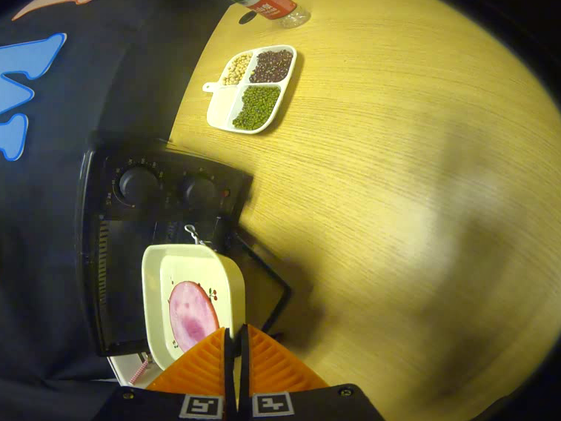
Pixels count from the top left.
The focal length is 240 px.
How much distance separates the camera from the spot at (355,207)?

~209 mm

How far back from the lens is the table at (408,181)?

~177 mm

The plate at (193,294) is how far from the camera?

~169 mm

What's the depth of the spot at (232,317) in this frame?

~123 mm

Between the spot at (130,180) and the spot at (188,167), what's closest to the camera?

The spot at (130,180)

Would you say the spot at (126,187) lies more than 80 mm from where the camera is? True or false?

True

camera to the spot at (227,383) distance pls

~70 mm

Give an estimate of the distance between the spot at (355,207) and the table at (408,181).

~57 mm

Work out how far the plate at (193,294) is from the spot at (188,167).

~140 mm

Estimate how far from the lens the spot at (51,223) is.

~335 mm

